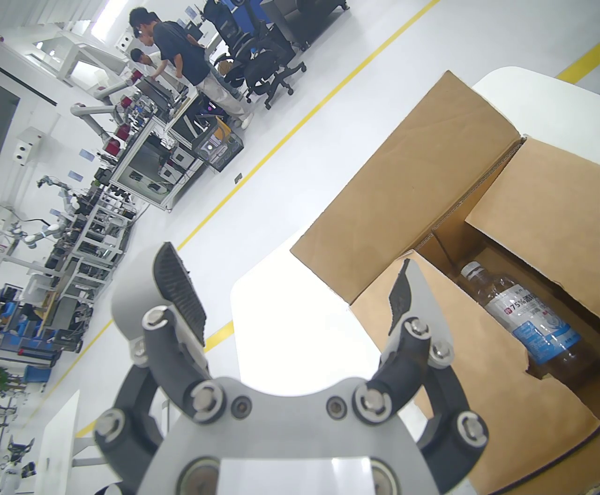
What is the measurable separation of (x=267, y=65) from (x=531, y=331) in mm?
3063

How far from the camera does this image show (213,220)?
2.41 metres

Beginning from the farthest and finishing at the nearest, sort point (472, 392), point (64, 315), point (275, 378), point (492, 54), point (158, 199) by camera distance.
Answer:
point (64, 315) > point (158, 199) > point (492, 54) > point (275, 378) > point (472, 392)

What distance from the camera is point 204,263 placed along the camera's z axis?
86.03 inches

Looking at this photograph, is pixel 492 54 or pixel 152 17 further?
pixel 152 17

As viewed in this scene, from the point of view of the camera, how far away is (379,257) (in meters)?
0.30

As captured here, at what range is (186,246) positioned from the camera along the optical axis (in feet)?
8.46

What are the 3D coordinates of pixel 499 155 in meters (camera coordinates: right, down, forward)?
(0.238, -0.107, 0.241)

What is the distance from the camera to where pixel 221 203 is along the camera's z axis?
2445 mm

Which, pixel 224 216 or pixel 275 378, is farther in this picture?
pixel 224 216

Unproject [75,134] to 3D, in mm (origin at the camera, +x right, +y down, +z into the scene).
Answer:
(-4619, -2425, 4406)

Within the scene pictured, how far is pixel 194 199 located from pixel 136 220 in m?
2.53

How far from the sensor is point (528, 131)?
0.39 metres

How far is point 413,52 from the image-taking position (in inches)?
60.32

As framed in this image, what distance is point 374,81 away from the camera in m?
1.68

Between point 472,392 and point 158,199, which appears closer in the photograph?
point 472,392

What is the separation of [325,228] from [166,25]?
3.10 m

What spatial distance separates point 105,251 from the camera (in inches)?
162.56

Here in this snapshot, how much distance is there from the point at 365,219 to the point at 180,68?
3.09 meters

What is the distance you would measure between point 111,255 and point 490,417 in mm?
5352

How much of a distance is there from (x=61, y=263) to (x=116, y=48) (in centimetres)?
455.5

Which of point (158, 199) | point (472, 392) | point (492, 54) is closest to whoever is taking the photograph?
point (472, 392)

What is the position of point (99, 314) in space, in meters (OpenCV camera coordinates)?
(-3.398, 1.160, 3.765)
